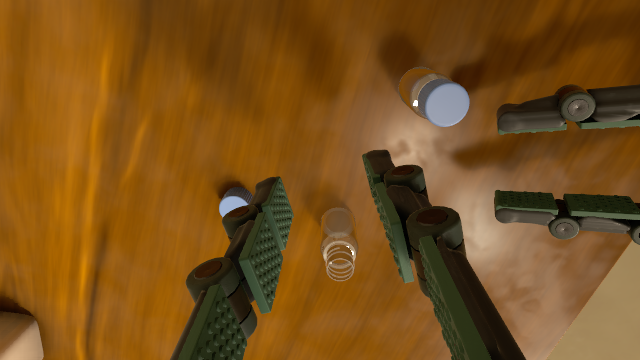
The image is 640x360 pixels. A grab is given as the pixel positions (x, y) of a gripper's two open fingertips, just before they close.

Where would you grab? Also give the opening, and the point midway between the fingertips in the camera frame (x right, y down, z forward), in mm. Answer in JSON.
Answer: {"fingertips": [[410, 128], [455, 61]], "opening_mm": 46, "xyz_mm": [69, -52, 224]}

